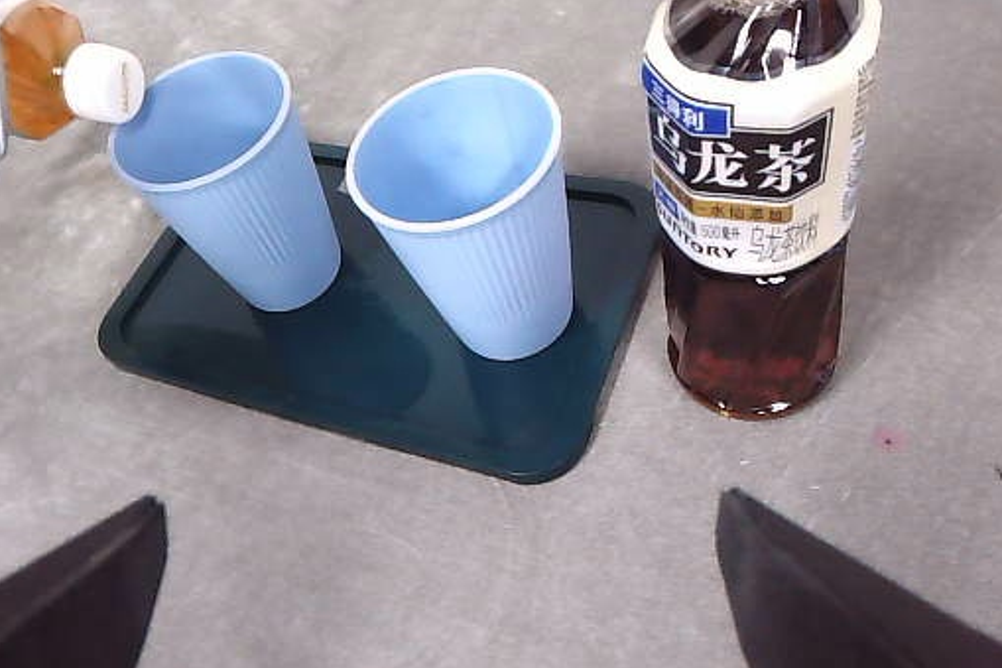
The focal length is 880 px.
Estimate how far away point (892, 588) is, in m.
0.09
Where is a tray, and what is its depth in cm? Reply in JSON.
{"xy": [388, 402], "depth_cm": 40.0}
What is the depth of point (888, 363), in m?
0.36
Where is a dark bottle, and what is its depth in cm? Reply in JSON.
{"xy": [758, 174], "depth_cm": 24.4}
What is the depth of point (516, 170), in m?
0.38
